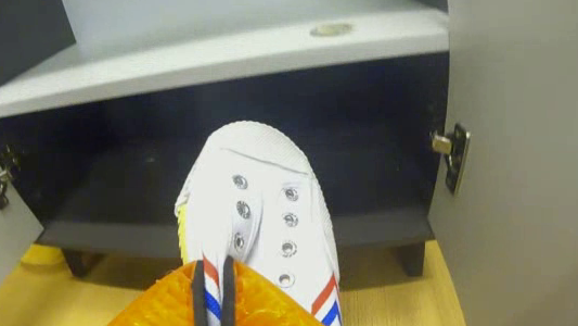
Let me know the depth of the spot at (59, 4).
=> 0.395 m
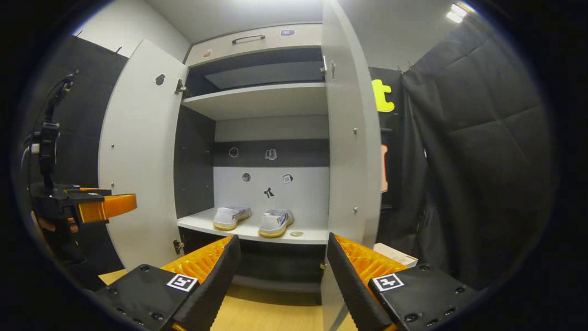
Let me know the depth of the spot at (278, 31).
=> 0.432 m
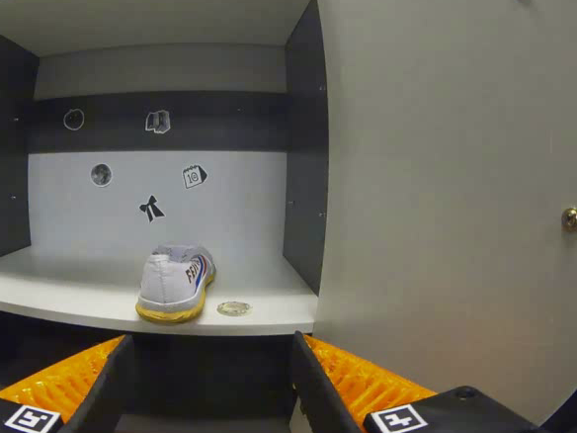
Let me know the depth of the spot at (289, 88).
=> 0.492 m
